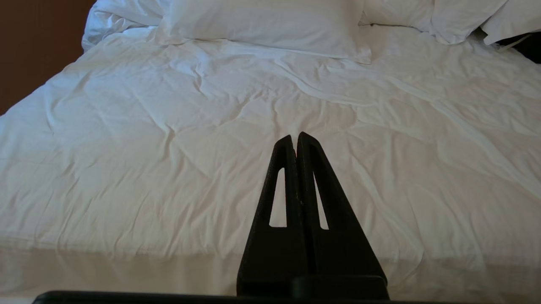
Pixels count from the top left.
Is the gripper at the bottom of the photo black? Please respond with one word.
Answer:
Yes
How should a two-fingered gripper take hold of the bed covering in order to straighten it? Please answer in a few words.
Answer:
Pinch a fold and pull gently.
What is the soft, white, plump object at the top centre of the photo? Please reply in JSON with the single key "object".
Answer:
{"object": "pillow"}
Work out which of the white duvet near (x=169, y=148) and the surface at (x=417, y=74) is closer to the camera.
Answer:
the white duvet near (x=169, y=148)
